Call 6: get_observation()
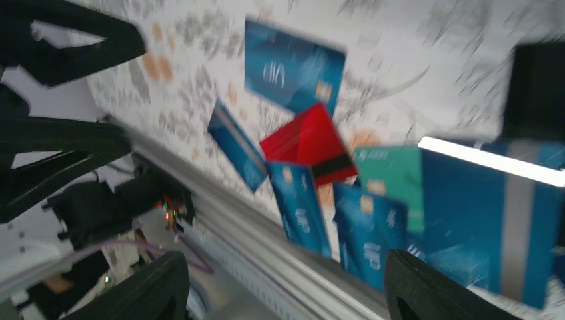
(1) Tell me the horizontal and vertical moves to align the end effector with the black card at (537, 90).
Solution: 9.2 centimeters right, then 5.0 centimeters up
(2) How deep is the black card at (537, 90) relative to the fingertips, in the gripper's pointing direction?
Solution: 3.8 centimeters
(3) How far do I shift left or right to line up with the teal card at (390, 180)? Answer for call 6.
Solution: 5.8 centimeters right
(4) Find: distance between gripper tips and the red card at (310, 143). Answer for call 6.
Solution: 11.9 centimeters
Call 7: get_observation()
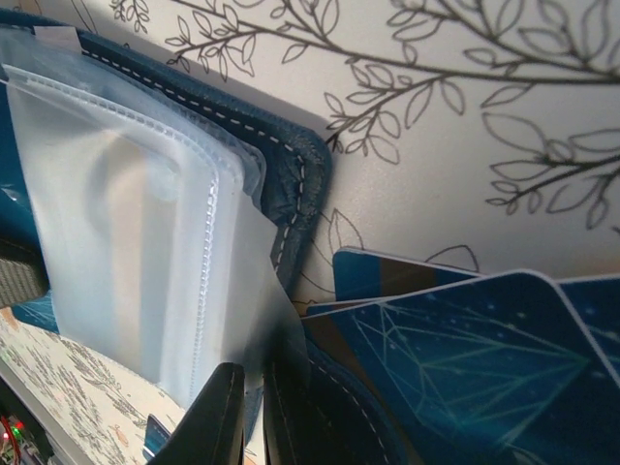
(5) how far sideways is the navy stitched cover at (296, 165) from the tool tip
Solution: 0.5 centimeters right
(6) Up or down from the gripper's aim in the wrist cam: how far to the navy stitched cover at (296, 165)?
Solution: 5.4 centimeters up
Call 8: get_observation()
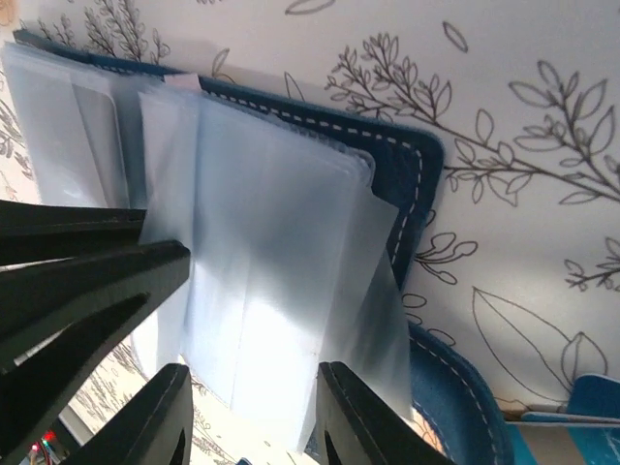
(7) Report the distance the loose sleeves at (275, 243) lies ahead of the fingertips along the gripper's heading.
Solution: 1.8 centimeters
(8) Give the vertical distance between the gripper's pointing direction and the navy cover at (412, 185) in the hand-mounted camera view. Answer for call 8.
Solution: 4.6 centimeters up
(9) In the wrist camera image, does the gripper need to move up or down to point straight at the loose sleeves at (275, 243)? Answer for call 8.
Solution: up
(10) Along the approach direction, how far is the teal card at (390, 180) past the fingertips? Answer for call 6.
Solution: 7.7 centimeters
